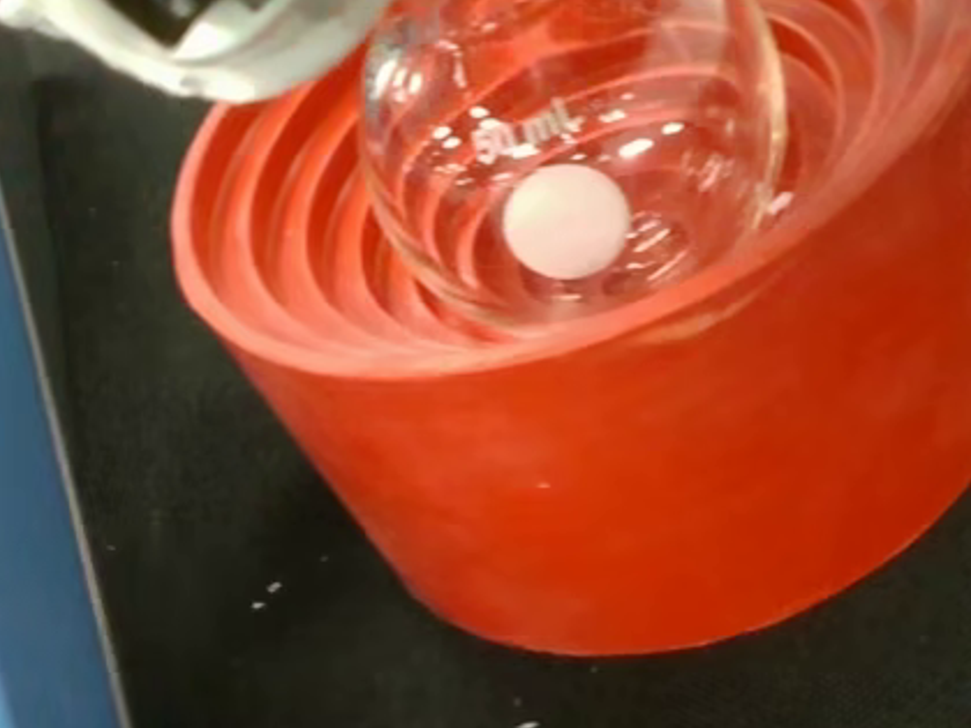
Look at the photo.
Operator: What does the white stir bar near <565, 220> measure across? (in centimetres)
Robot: 1.3 centimetres
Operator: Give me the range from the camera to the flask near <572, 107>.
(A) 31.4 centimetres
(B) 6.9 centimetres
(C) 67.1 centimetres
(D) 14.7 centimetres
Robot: (D)
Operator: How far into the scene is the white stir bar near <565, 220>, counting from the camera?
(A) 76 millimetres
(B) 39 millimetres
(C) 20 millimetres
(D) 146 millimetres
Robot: (D)
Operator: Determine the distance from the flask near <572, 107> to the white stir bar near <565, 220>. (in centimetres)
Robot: 1.2 centimetres
